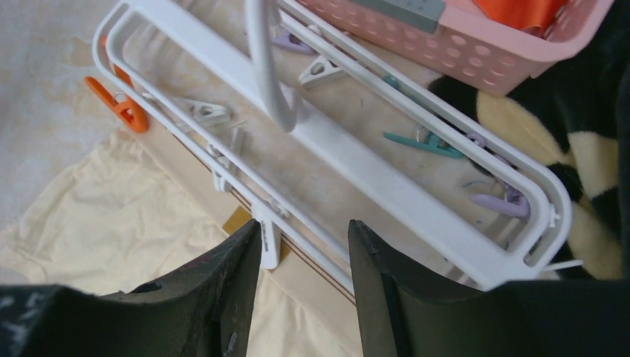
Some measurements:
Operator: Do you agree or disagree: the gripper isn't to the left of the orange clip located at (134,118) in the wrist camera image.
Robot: agree
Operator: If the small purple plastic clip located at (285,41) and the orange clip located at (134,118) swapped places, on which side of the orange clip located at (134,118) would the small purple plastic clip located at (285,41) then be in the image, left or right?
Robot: left
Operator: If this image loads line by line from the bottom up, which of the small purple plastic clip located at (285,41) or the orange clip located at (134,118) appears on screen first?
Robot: the orange clip
